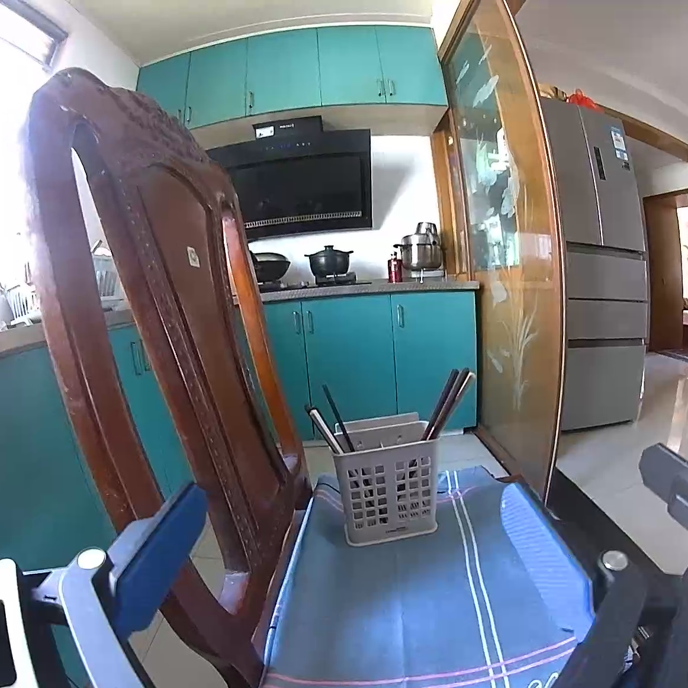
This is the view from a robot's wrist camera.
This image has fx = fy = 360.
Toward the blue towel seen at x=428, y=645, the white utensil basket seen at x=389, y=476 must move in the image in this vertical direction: down.
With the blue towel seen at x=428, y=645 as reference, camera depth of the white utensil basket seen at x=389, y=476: farther.
